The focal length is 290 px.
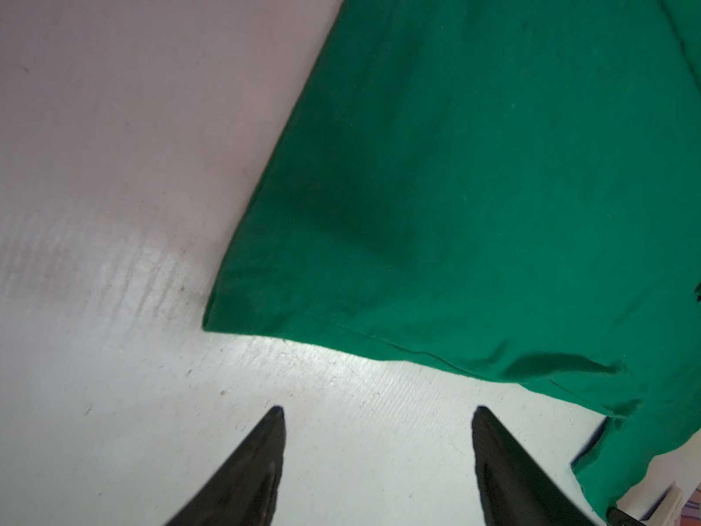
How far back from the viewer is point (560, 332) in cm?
19.4

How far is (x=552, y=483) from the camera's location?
6.1 cm

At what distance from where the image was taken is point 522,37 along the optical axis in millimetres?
121

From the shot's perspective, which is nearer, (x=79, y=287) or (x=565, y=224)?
(x=79, y=287)

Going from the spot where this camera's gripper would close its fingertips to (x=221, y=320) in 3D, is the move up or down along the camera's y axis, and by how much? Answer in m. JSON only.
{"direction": "up", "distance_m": 0.029}

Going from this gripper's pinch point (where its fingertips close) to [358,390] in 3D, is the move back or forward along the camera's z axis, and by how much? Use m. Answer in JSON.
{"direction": "forward", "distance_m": 0.063}

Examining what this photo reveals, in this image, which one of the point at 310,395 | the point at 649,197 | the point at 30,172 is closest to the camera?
the point at 30,172

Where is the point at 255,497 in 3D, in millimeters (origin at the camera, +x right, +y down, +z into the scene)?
(-24, 57, 80)

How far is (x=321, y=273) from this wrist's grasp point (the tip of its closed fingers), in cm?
6.0

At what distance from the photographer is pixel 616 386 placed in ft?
0.807

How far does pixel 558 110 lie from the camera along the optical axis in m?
0.138

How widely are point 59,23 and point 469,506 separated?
332 millimetres

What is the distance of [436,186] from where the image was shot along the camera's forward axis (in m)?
0.131

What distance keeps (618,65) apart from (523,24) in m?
0.070

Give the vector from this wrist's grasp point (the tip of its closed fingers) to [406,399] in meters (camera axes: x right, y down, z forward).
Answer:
(0.025, 0.025, 0.077)

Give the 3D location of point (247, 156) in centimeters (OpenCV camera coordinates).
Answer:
(-3.6, -3.5, 10.8)

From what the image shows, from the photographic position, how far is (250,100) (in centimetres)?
10.3

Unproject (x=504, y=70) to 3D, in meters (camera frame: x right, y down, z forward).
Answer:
(0.068, -0.080, 0.123)

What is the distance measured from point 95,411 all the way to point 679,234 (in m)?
0.373

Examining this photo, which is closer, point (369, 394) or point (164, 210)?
point (164, 210)

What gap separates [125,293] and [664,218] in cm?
32.3

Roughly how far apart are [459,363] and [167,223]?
15.7cm

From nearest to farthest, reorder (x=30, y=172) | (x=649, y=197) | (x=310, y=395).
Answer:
(x=30, y=172) → (x=310, y=395) → (x=649, y=197)

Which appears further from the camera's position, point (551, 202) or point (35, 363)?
point (551, 202)

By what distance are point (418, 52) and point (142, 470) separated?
0.639 feet

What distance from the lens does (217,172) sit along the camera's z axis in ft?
0.351

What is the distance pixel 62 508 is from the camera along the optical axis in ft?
0.420
